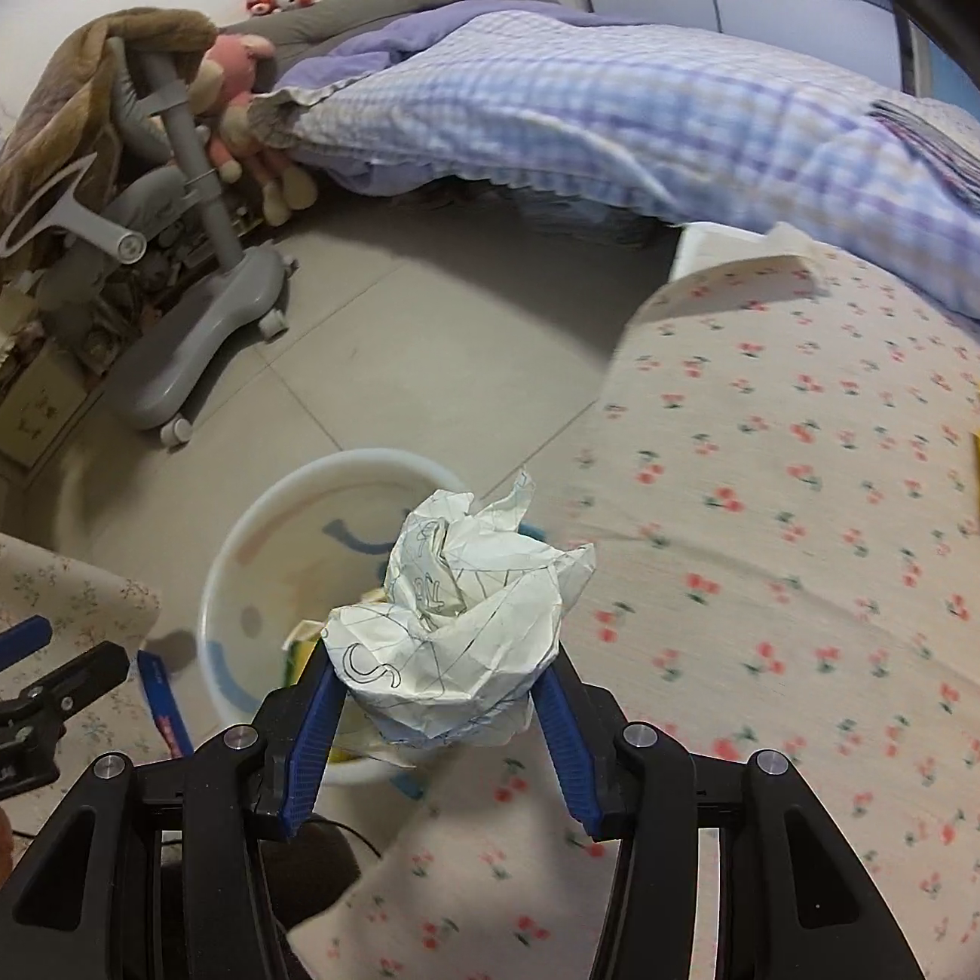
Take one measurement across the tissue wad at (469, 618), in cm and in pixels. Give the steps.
Actual span ≈ 6.3 cm
Edges: (380, 731), (532, 539)
Span in pixels = √((532 - 380)² + (731 - 539)²) = 245 px
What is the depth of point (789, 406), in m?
0.19
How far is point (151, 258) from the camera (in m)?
1.12
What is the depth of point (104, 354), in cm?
114.9
